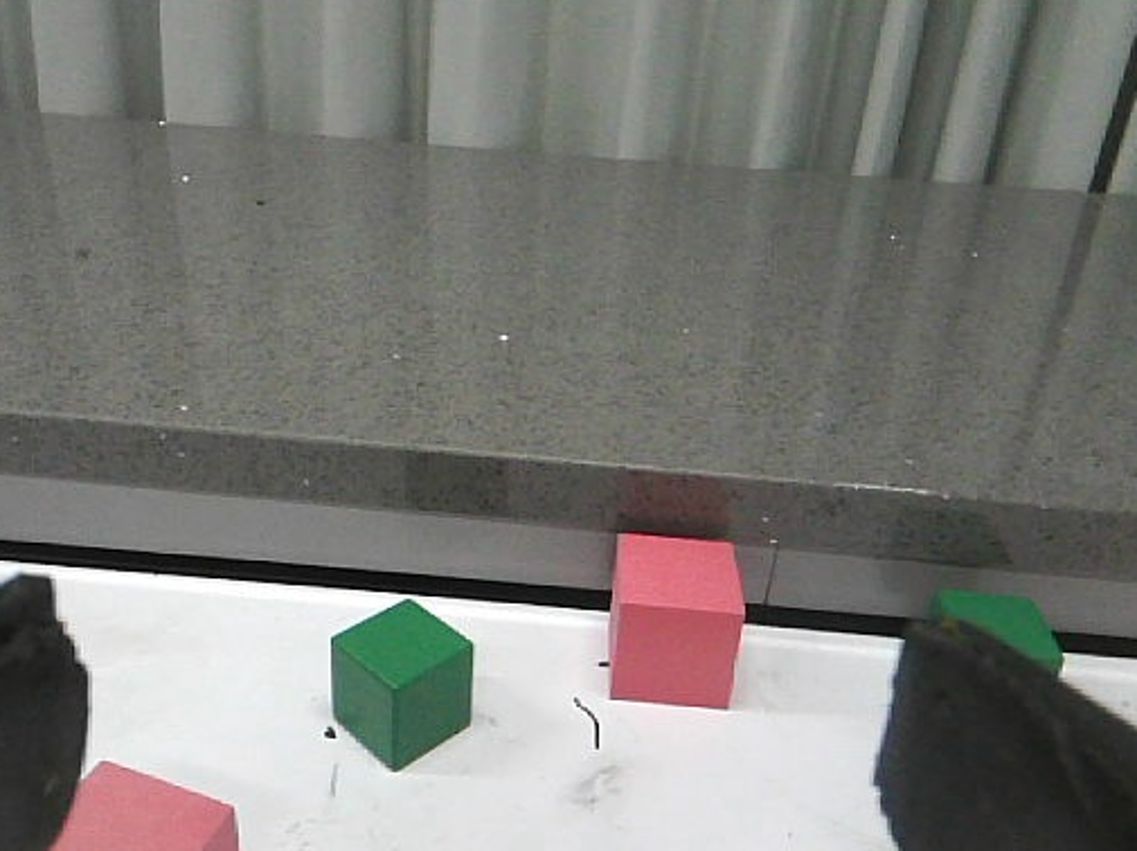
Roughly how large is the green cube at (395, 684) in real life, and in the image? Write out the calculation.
Physical size ≈ 7.2 cm
Edge pixels: (338, 721), (465, 639)
Size in pixels = sqrt((465 - 338)^2 + (721 - 639)^2) = 151 px
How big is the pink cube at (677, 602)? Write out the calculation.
Physical size ≈ 8.2 cm
Edge pixels: (668, 703), (684, 540)
Size in pixels = sqrt((684 - 668)^2 + (703 - 540)^2) = 164 px
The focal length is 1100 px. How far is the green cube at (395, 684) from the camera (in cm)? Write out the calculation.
Distance from the camera = focal length * physical size / size in pixels = 1100 * 7.2 / 151 = 52.5 cm
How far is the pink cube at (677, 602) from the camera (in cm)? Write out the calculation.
Distance from the camera = focal length * physical size / size in pixels = 1100 * 8.2 / 164 = 55.0 cm
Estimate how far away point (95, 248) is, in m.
0.814
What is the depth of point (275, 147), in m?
1.104
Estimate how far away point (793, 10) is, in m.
1.059
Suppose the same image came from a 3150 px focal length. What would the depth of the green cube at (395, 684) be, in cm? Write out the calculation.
Distance from the camera = focal length * physical size / size in pixels = 3150 * 7.2 / 151 = 150.2 cm
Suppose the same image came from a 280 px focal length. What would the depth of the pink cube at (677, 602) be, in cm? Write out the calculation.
Distance from the camera = focal length * physical size / size in pixels = 280 * 8.2 / 164 = 14.0 cm
